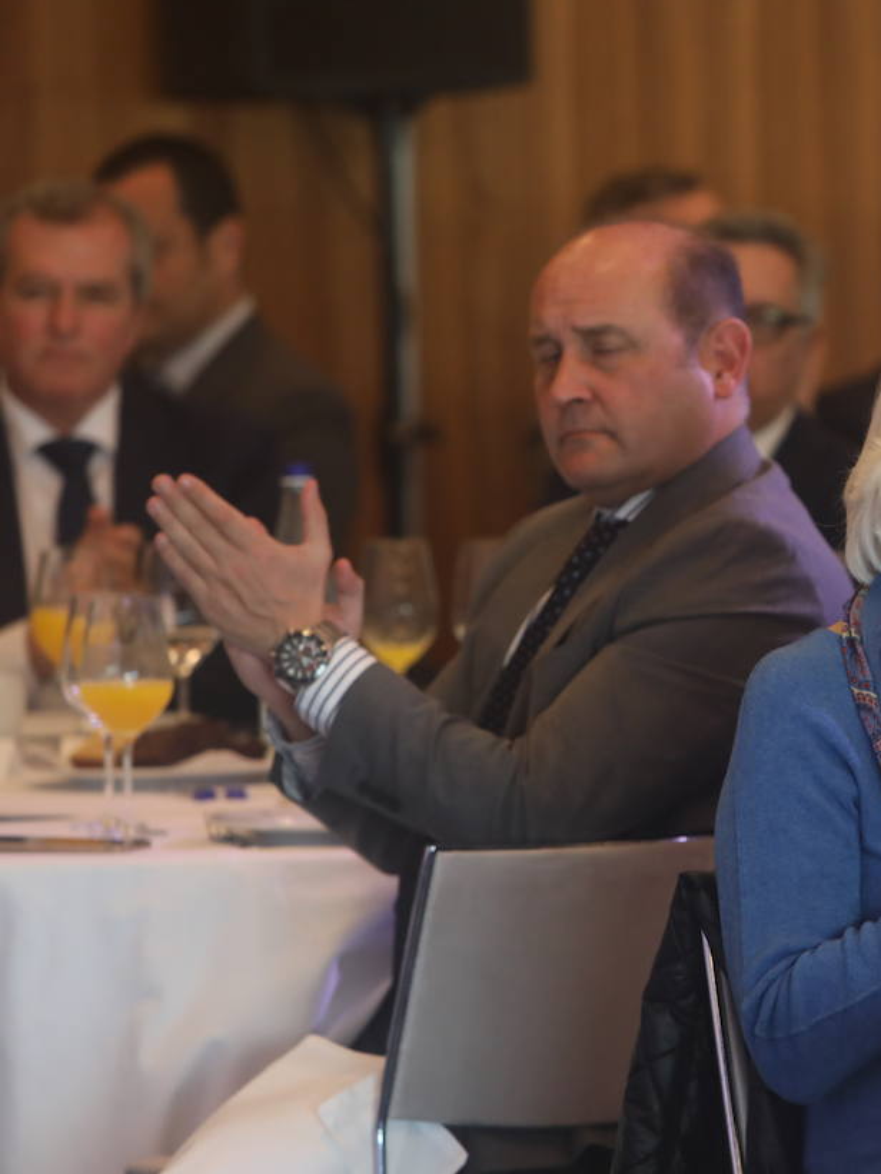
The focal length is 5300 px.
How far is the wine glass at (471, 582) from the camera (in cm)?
892.2
